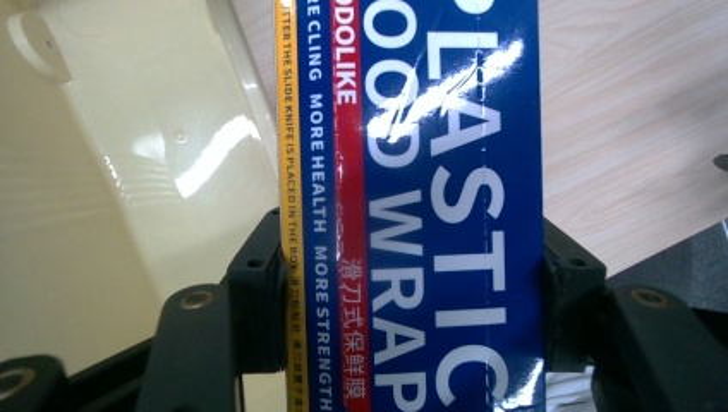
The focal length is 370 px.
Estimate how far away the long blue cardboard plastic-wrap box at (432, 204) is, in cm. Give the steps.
Physical size ≈ 5.6 cm
Opposite edges: (282, 207), (541, 202)
Size in the image = sqrt((541 - 282)^2 + (207 - 202)^2) = 259 px
Depth = focal length * physical size / size in the image = 370 * 5.6 / 259 = 8.0 cm
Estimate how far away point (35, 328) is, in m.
0.194
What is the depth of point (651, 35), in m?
0.375
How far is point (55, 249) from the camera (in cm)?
22.9
